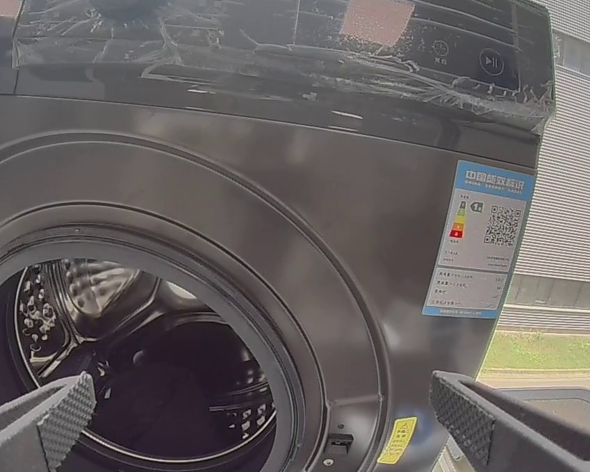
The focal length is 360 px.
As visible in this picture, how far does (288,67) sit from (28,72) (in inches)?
7.03

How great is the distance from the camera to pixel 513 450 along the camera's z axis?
0.07 metres

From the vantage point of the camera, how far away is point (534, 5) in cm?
21.0

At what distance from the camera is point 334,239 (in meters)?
0.24

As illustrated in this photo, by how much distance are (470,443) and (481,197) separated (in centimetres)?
19.1

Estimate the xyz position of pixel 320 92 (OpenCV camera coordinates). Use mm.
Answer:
(16, -86, 210)

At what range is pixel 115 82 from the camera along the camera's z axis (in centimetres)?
20.0

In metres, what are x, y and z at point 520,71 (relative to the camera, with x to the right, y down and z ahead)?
(0.154, -0.105, 0.208)

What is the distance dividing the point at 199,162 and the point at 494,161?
19.8cm

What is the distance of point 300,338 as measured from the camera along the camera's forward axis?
0.889 feet

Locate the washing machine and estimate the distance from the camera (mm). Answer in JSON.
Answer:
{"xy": [368, 222], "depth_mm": 241}

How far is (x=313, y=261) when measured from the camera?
0.820 feet

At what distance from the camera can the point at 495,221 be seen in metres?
0.24

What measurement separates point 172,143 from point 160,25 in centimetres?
7.6

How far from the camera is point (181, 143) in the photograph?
8.61 inches
